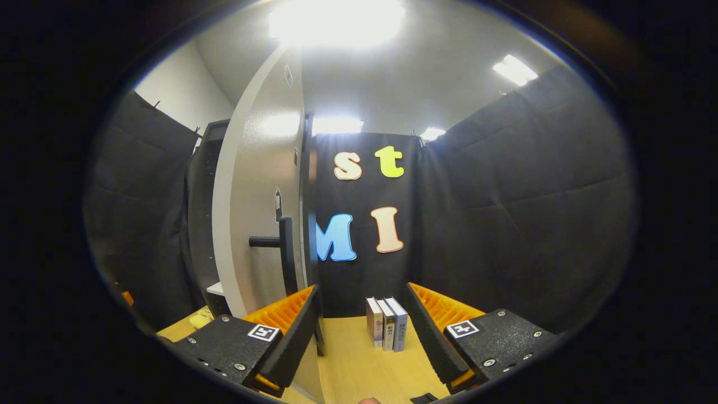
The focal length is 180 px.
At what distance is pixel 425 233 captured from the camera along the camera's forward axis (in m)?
0.996

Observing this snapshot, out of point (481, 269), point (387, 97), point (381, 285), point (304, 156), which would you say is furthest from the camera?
point (387, 97)

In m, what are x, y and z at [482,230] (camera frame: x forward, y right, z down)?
(0.691, 0.575, 0.132)

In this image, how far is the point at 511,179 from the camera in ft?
1.869

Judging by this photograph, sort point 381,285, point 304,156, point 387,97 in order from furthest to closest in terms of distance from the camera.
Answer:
point 387,97 > point 381,285 > point 304,156

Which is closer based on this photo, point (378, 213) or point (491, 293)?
point (491, 293)

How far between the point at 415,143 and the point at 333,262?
3.550ft

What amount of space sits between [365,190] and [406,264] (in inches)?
21.65

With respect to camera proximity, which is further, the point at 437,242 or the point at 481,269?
the point at 437,242

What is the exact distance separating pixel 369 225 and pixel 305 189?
0.626m

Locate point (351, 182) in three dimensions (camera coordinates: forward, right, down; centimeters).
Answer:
(107.2, -5.0, -16.0)

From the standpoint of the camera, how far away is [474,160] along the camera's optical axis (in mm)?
779

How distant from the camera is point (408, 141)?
1228 millimetres

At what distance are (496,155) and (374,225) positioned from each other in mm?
788

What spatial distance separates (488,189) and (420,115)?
213.2 cm

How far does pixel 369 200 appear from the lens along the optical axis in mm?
1051

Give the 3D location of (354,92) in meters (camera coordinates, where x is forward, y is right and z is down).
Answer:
(1.921, -0.072, -1.684)

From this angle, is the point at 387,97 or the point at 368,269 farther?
the point at 387,97

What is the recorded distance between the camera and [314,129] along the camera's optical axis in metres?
0.503

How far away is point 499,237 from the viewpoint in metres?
0.601

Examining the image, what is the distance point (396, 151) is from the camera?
3.893 ft

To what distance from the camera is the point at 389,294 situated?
913 millimetres

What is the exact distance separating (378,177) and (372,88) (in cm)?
165.7
